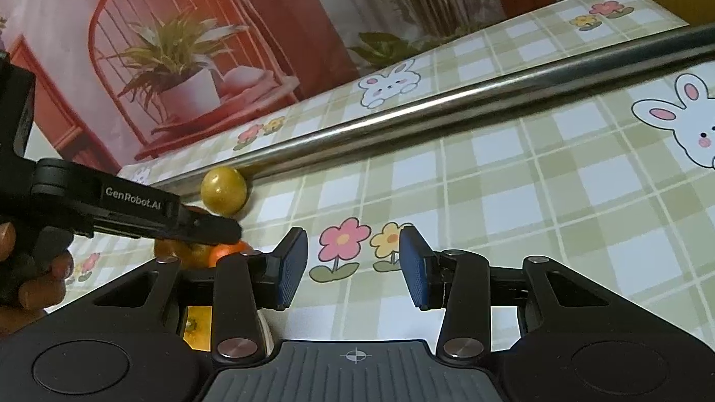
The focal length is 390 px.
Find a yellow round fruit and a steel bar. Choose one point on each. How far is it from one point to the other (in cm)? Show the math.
Yellow round fruit: pixel (224, 193), depth ≈ 35.6 cm
Steel bar: pixel (507, 93), depth ≈ 28.3 cm
Offset across the image ≈ 25.9 cm
Depth offset = 35.6 - 28.3 = 7.3 cm
Distance = √(offset across the image² + depth offset²) = √(25.9² + 7.3²) = 26.9 cm
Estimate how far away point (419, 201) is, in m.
0.270
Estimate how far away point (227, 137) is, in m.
0.549
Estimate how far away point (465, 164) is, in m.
0.276
